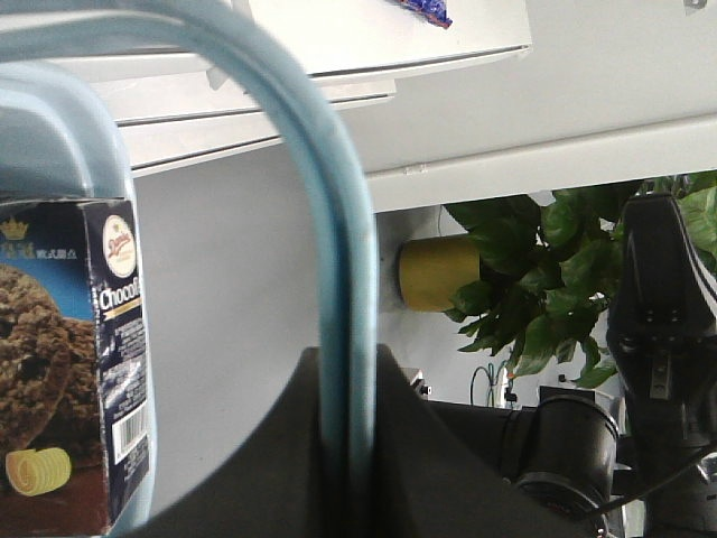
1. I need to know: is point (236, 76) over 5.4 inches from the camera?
no
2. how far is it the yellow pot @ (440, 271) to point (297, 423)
145 centimetres
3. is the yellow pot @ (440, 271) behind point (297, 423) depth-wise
yes
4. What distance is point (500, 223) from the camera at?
136 centimetres
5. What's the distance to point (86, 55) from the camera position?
23 centimetres
